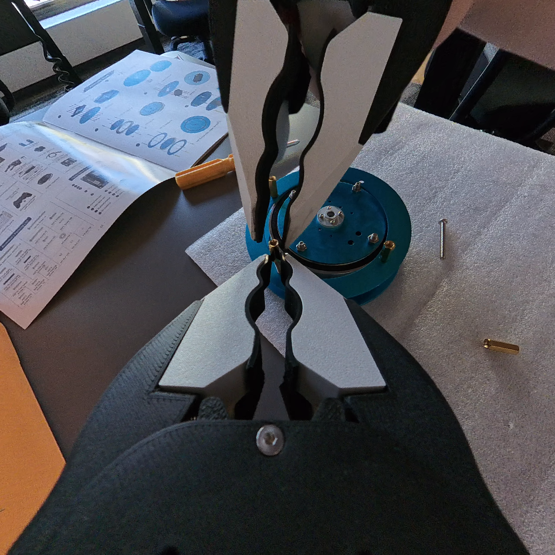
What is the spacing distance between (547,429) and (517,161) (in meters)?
0.227

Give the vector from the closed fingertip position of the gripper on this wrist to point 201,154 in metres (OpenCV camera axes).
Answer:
(-0.090, -0.132, 0.125)

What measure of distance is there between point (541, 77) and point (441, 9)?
3.525 feet

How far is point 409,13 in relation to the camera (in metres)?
0.084

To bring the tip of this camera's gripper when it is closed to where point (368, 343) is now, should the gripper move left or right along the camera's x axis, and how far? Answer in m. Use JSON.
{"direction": "right", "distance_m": 0.031}

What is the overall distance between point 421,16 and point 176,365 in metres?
0.146

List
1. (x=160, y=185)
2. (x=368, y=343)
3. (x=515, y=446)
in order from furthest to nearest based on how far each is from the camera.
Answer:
(x=160, y=185), (x=515, y=446), (x=368, y=343)

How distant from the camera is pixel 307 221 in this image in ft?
0.421

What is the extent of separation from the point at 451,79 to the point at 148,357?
0.713m

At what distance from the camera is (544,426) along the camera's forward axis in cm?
12.5

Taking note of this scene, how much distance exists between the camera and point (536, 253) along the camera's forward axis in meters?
0.172

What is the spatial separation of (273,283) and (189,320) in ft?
0.269

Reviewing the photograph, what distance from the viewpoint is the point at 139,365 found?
2.78 inches

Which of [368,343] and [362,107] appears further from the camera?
[362,107]

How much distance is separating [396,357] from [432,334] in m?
0.105

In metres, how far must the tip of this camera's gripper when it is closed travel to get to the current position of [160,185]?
0.190

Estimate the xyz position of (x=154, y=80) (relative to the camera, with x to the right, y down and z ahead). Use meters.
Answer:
(-0.192, -0.309, 0.365)

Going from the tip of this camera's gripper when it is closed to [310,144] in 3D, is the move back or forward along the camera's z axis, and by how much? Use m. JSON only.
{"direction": "back", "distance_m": 0.045}

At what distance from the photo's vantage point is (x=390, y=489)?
0.043 m

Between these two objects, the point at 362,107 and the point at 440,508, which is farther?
the point at 362,107

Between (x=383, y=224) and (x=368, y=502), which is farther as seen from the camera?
(x=383, y=224)

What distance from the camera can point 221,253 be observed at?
204mm

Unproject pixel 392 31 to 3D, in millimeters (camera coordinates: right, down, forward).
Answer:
(43, -91, 86)

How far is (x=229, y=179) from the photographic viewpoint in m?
0.255

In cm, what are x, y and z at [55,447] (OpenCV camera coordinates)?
(-13.8, 10.6, 14.5)

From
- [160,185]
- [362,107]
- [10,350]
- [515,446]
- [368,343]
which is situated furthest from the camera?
[160,185]

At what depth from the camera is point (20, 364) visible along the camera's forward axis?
0.175m
